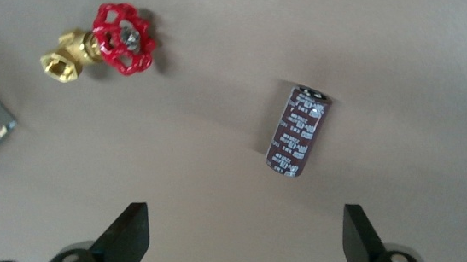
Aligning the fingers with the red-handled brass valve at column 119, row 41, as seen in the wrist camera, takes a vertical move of 9 cm up.
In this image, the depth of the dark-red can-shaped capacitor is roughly 22 cm.
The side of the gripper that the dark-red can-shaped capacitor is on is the right.
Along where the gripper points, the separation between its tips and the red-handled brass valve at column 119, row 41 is 6 cm.
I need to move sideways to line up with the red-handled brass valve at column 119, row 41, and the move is 9 cm to the left.
